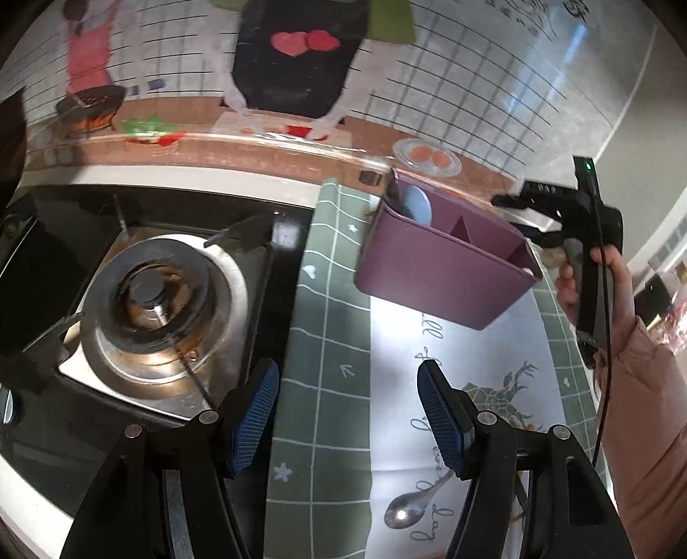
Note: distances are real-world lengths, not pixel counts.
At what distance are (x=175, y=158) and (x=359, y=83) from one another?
30.5 centimetres

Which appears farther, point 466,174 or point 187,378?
point 466,174

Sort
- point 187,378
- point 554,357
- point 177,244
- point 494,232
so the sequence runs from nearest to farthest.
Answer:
point 187,378, point 177,244, point 494,232, point 554,357

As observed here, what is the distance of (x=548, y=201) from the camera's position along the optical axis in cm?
22.2

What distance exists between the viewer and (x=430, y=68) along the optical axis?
0.893 feet

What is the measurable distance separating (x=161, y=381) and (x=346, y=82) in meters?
0.395

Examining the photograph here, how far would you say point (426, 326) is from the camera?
0.295m

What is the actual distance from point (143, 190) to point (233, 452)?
40.2 cm

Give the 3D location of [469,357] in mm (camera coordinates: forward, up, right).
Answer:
(282, -88, 145)

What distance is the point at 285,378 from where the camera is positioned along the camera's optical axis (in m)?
0.200

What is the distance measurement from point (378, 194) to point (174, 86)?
0.372 meters

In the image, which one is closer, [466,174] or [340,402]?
[340,402]

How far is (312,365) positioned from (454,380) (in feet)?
0.502

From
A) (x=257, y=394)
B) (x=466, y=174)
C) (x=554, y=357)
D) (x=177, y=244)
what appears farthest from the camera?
(x=466, y=174)

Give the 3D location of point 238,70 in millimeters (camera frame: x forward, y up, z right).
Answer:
(274, 286, -143)

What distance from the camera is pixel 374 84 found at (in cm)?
29.9

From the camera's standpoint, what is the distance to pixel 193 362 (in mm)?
195

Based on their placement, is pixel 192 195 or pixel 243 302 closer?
pixel 243 302

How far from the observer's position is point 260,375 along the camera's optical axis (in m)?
0.096

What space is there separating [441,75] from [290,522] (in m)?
0.498

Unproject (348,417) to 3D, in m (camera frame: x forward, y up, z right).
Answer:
(0.207, -0.114, 0.004)

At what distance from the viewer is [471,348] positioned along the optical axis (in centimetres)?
29.2

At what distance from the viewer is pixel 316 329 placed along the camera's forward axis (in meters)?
0.243
